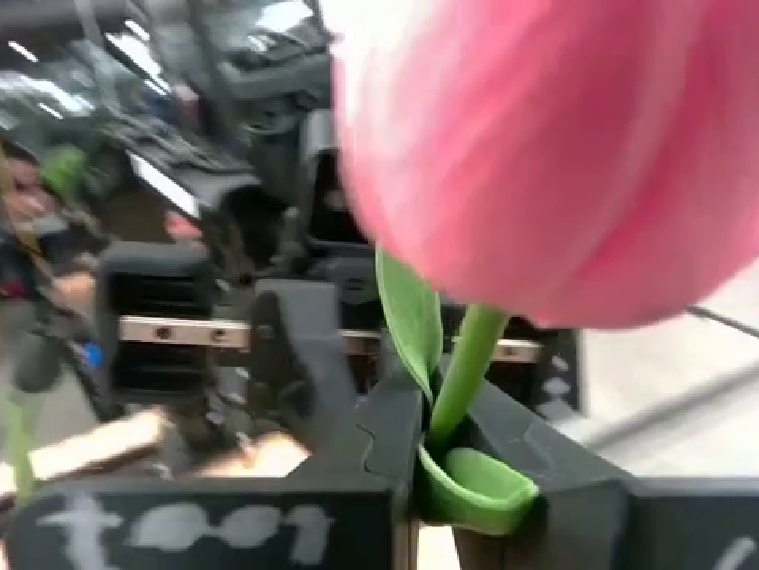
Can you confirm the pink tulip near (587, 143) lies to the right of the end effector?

Yes

